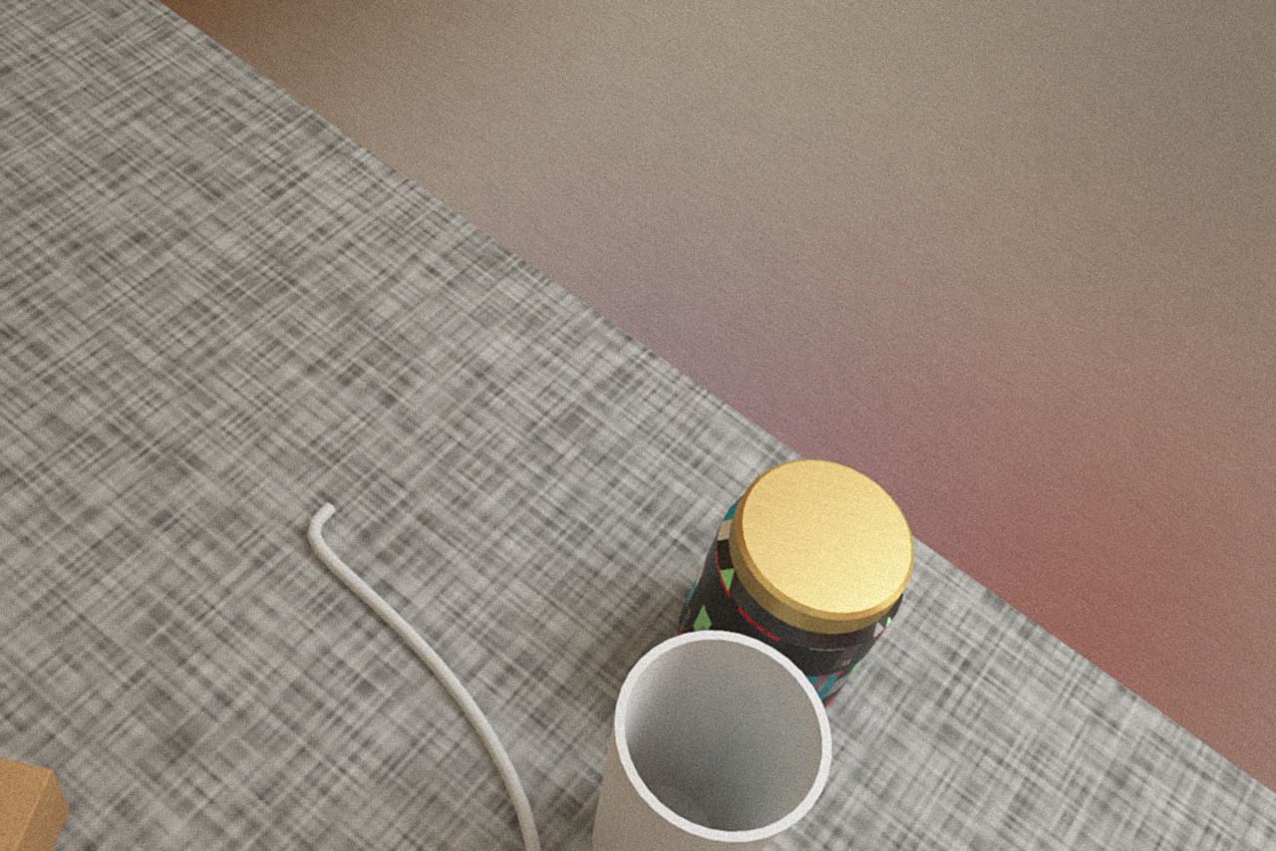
Tell me how far into the scene the jar at (806,569) sits, measured from the camera. Answer in mm. -> 502
Tell me how far into the scene pixel (21,814) sits, measured from the camera. Answer in mm. -> 458
Tell me how far into the scene the cup at (711,748) sits, measured from the camera. Answer in mm. -> 516
Tell me how far into the scene pixel (1246,94) sits, measured from the camera. Answer in mm. -> 2349
Tell me how far into the scene pixel (753,809) sits, measured from the camera. Answer in mm. -> 500
Tell me how far into the scene pixel (1159,239) sits, measured from the camera. Answer in mm. -> 2101
Is it more than 820 mm from the camera to pixel (884,576)? Return a boolean. -> false
